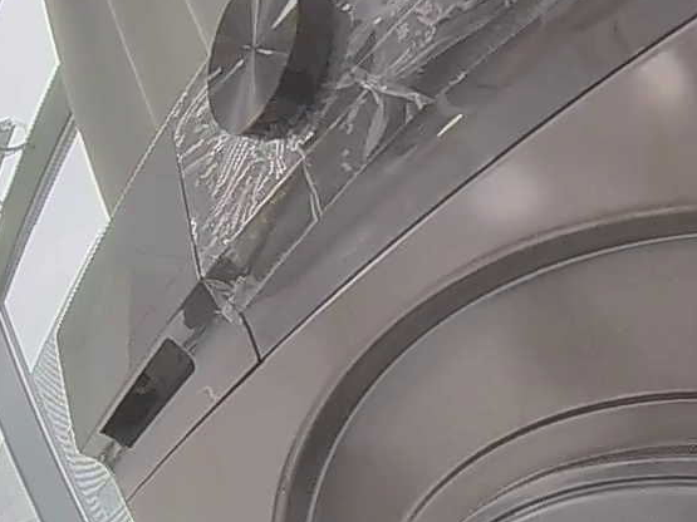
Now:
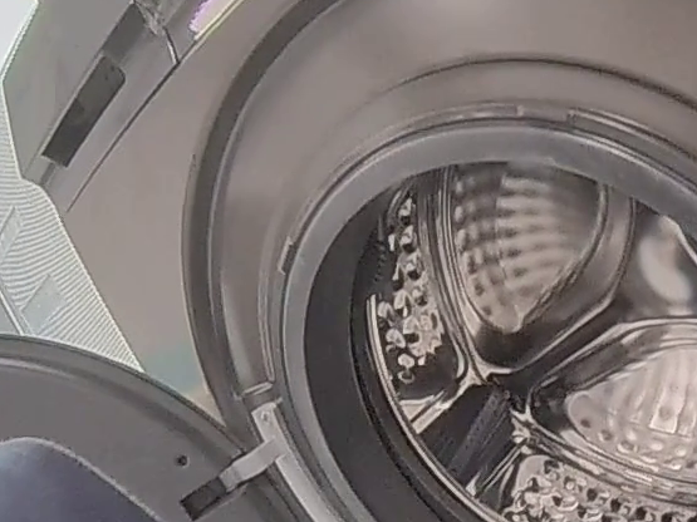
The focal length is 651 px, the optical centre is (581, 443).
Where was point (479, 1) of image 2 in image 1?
[682, 318]
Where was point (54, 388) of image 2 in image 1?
out of view
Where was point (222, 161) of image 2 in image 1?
[321, 477]
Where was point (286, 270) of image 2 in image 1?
out of view
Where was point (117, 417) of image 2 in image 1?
out of view
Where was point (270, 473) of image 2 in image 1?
out of view
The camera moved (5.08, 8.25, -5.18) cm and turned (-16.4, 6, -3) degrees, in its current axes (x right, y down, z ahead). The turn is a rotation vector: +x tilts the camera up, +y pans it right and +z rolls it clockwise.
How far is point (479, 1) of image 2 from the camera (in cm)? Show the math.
In image 1: (682, 318)
Lens distortion: too large to triangulate
Depth: about 21.4 cm
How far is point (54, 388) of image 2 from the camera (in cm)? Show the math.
In image 1: out of view, so can't triangulate
Depth: about 31.9 cm
